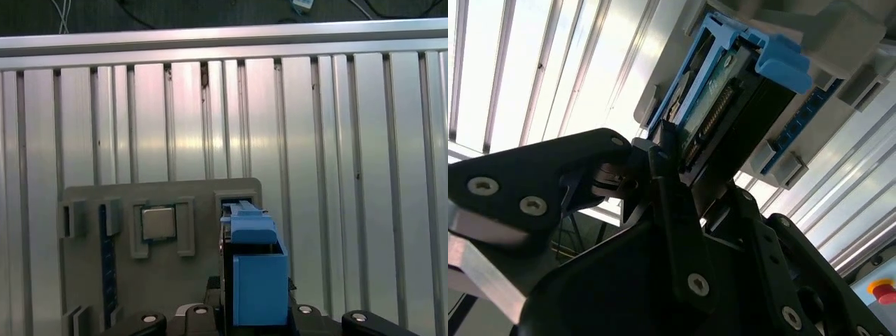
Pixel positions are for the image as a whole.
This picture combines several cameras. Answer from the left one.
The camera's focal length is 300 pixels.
the surface at (x=364, y=107) depth (from camera):
32.5 cm
the processor chip located at (x=158, y=222) depth (from camera):
30.1 cm
the surface at (x=352, y=250) depth (from camera):
31.7 cm
the surface at (x=146, y=161) depth (from camera):
32.2 cm
the surface at (x=434, y=282) depth (from camera):
31.7 cm
the surface at (x=338, y=222) depth (from camera):
31.9 cm
depth of the surface at (x=299, y=79):
32.7 cm
estimated 3D distance, the surface at (x=299, y=79) to the processor chip located at (x=158, y=222):
21.4 cm
